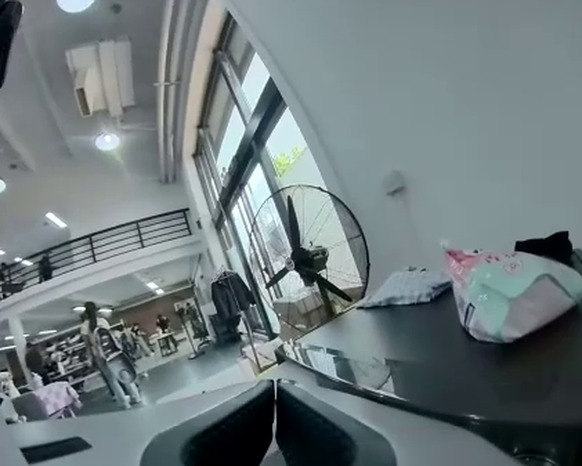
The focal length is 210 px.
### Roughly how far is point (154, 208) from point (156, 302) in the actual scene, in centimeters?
249.2 cm

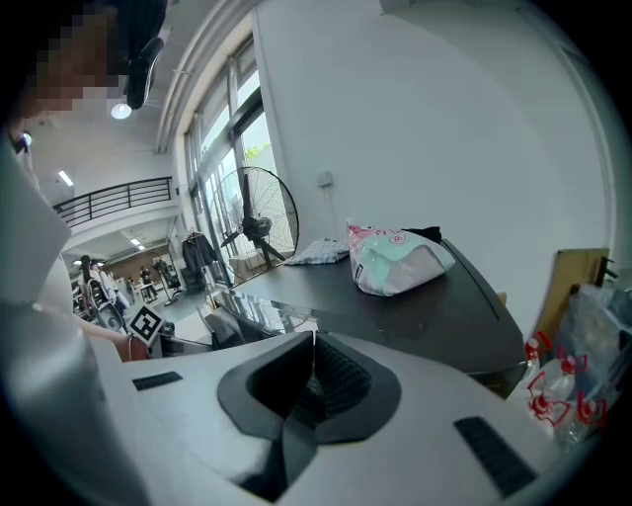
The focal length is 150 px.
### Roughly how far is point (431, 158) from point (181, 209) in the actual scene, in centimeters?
477.9 cm

